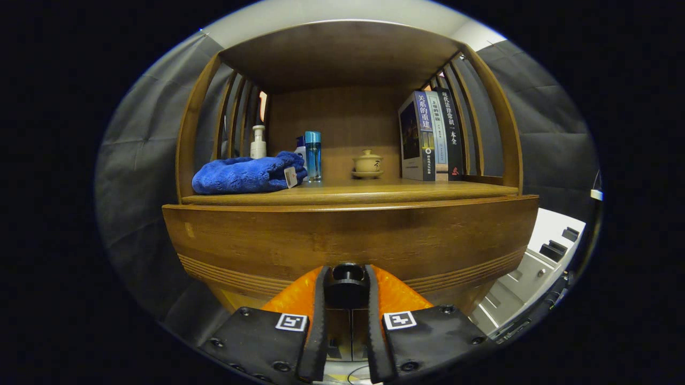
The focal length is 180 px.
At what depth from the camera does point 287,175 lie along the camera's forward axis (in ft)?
0.87

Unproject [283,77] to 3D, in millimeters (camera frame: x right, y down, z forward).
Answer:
(-192, -429, 383)

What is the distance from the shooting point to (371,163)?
45.0 centimetres

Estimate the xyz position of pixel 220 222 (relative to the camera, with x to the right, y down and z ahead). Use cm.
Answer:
(-13.8, 2.9, 15.6)

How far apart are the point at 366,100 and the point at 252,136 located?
386 mm

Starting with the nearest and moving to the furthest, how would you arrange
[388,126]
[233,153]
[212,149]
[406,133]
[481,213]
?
[481,213] < [212,149] < [233,153] < [406,133] < [388,126]

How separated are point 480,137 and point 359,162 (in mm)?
318

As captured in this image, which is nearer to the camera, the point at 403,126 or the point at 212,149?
the point at 212,149

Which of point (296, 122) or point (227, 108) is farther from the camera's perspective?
point (296, 122)

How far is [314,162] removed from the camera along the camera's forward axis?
426 mm

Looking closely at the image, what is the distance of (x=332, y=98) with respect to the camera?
1.630ft

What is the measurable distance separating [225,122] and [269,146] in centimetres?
22.8

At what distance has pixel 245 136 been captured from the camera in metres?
0.40

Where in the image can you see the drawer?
[348, 235]

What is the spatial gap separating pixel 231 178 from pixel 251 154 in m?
0.25

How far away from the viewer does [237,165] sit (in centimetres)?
21.5

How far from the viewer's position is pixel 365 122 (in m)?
0.51

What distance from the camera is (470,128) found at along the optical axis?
0.28 metres
